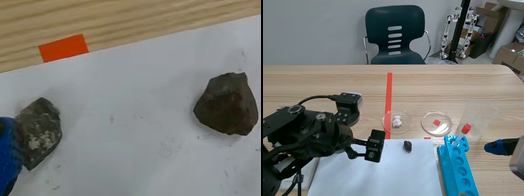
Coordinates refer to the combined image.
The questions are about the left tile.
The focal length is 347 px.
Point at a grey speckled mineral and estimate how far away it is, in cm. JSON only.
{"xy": [38, 131], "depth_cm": 13.5}
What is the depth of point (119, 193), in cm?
16.0
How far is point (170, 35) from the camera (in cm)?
14.9
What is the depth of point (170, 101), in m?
0.153
